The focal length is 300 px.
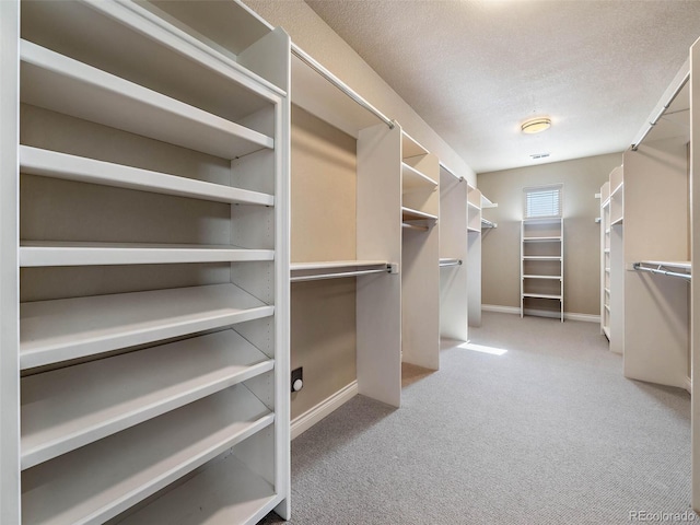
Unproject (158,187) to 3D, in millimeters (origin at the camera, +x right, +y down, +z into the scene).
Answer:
(-565, -220, 874)

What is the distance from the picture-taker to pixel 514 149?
14.6 ft

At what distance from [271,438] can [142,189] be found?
40.8 inches

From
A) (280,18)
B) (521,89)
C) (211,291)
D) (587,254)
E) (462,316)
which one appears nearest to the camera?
(211,291)

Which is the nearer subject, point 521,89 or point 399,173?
point 399,173

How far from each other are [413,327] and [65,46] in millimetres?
2826

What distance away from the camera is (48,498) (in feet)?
2.56

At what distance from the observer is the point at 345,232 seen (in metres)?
2.14

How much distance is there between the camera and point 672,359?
240 cm

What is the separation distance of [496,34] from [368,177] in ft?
4.37

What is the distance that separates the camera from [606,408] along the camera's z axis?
2.07 meters

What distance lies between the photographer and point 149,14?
2.61ft

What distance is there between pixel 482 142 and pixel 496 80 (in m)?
1.64

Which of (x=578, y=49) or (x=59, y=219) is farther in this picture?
(x=578, y=49)

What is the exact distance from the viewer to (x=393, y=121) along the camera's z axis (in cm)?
209

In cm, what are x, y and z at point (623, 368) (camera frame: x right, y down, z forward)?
(239, 92, 259)

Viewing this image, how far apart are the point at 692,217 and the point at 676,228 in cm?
156

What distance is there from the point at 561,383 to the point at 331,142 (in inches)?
105

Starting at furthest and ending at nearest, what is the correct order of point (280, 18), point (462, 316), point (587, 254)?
point (587, 254) → point (462, 316) → point (280, 18)

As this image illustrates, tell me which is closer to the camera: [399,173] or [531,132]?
[399,173]

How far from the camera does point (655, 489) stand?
135 cm

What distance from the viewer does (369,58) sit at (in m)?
2.36

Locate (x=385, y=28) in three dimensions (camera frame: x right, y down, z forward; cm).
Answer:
(24, -160, 204)
